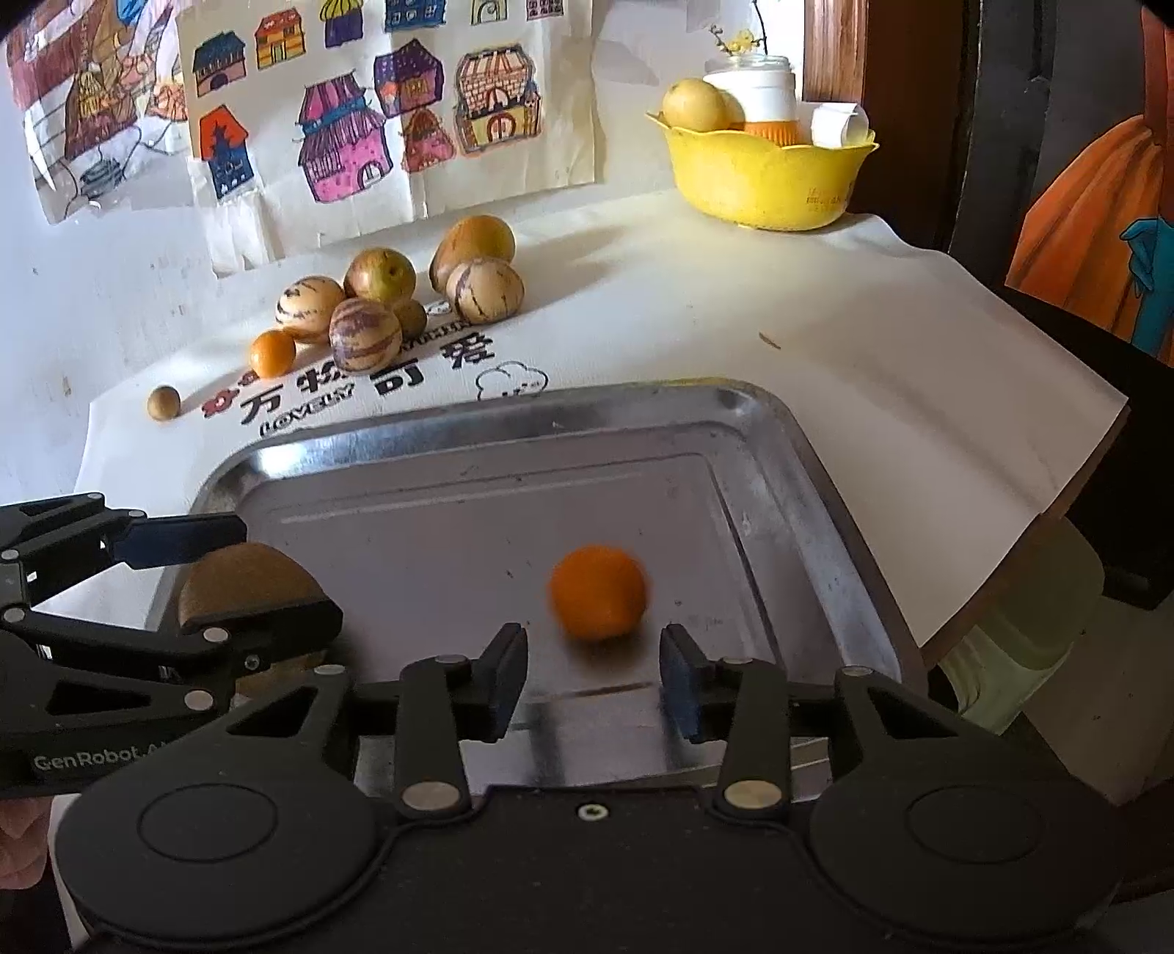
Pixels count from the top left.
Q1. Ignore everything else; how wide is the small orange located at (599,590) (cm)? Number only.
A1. 3.4

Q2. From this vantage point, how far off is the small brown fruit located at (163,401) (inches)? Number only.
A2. 11.8

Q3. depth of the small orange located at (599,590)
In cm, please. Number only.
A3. 17.5

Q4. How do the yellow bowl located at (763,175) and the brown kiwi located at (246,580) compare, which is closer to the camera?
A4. brown kiwi

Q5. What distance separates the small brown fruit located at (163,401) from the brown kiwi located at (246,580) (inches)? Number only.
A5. 10.1

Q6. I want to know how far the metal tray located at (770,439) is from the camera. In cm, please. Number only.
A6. 24.5

